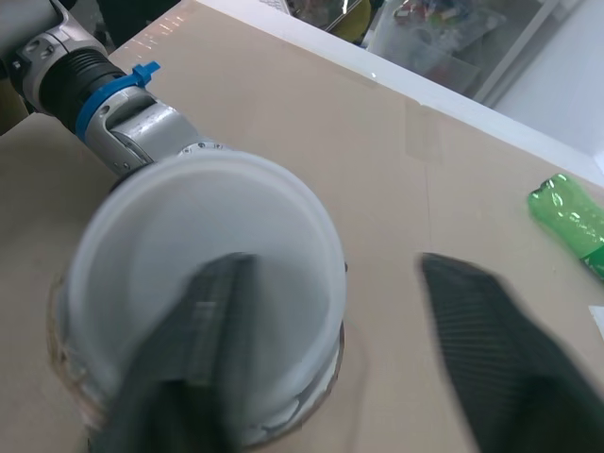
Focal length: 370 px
The camera is separated from the spot at (306, 243) by four inches.
The spot at (467, 299) has a depth from the camera of three inches.
The distance between the lens and the spot at (45, 389) is eight inches.
